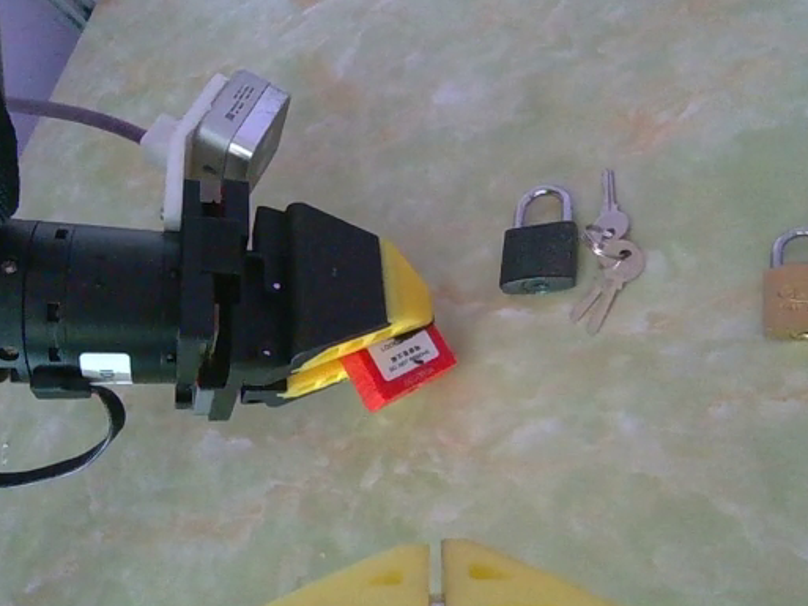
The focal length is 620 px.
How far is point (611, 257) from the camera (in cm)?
25.1
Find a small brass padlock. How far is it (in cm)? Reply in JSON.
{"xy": [804, 293], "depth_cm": 20.7}
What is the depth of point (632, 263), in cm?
24.9
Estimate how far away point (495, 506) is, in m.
0.24
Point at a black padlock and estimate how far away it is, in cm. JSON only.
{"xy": [541, 254], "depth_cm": 25.8}
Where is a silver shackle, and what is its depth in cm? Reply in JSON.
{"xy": [547, 189], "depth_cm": 27.7}
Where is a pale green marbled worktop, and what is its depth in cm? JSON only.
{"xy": [622, 474], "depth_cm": 21.9}
